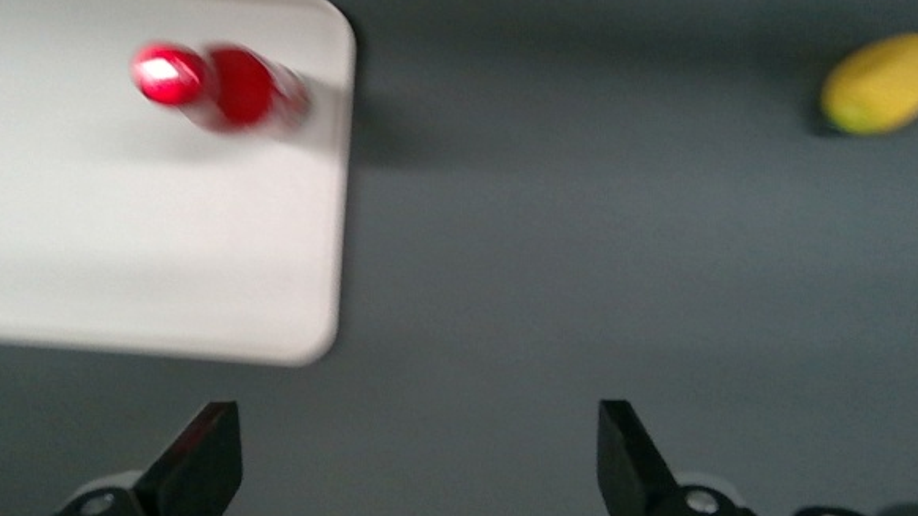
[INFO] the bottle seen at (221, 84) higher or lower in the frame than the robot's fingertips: higher
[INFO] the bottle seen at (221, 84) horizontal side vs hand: left
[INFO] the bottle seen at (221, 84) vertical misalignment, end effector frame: 9.3 cm up
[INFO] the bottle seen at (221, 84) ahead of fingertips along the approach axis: 16.0 cm
